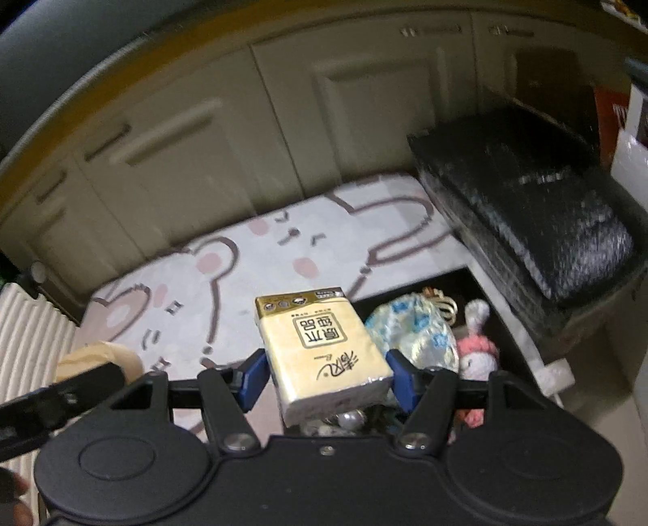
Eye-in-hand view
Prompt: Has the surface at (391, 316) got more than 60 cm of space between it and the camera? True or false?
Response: false

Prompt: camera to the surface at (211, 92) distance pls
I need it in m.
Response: 0.355 m

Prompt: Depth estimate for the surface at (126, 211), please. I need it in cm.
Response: 45.7 cm

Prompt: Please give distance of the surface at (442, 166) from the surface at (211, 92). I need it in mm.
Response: 351 mm

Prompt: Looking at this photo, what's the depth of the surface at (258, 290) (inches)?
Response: 16.1 in

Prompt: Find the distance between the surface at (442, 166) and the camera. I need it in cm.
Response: 37.4 cm

